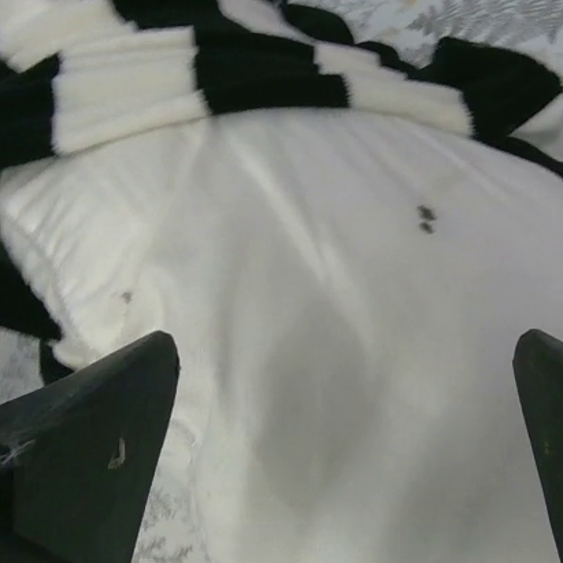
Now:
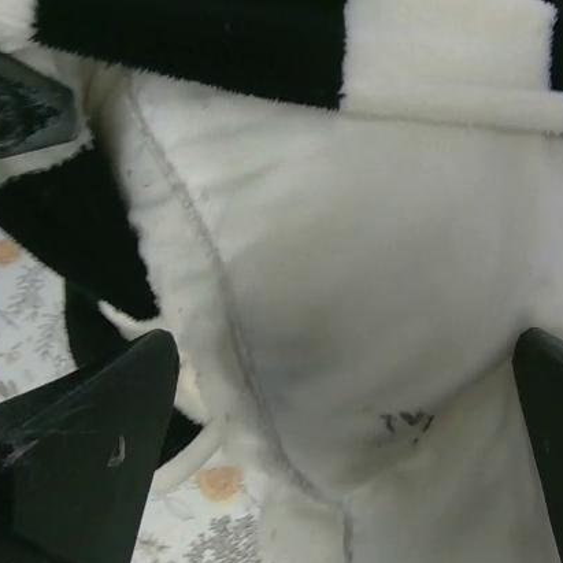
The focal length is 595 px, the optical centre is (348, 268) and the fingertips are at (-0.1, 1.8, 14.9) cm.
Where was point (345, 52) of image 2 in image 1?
[52, 127]
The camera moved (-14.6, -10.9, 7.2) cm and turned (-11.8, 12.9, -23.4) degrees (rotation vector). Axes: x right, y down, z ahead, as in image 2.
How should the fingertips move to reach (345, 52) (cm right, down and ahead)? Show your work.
Same point in image 1: (52, 127)
Lens distortion: small
With the camera's turn undone = (52, 127) rotated by (11.8, -12.9, 23.4) degrees = (-44, -212)
Shift in x = -44 - 345 = -389 px
Pixels from centre = -44 - 348 = -392 px
Depth = (focal length * move right - pixels from centre * move ahead) / shift = (595 * (-14.6) - (-392) * 7.2) / (-389) = (-8687 - (-2822.4)) / (-389) = -5864.6 / (-389) = 15.1 cm
Right of the camera = (x - centre x) * depth / focal length = (345 - 348) * 15.1 / 595 = -0.1 cm
Down from the camera = (y - centre y) * depth / focal length = (52 - 268) * 15.1 / 595 = -5.5 cm
From the fingertips = (right, down, depth) - fingertips = (-0.1, -5.5, 15.1) - (-0.1, 1.8, 14.9) = (0.0, -7.3, 0.2) cm
Between the fingers? no
